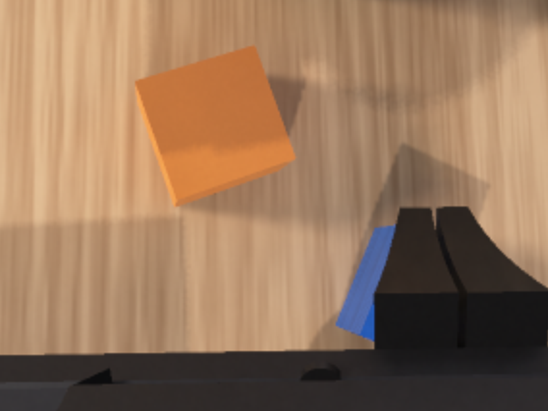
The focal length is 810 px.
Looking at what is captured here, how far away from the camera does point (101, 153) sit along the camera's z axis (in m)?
0.206

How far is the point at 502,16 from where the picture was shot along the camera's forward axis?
223 mm

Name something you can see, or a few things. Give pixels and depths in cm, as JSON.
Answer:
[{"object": "block", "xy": [213, 124], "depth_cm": 18.3}]

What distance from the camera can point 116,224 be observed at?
20.6 centimetres

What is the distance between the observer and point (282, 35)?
214 millimetres

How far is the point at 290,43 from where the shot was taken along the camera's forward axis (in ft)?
0.703

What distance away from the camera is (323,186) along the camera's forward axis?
213 mm

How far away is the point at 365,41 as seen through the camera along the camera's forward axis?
217mm

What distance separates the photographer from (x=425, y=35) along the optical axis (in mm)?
220
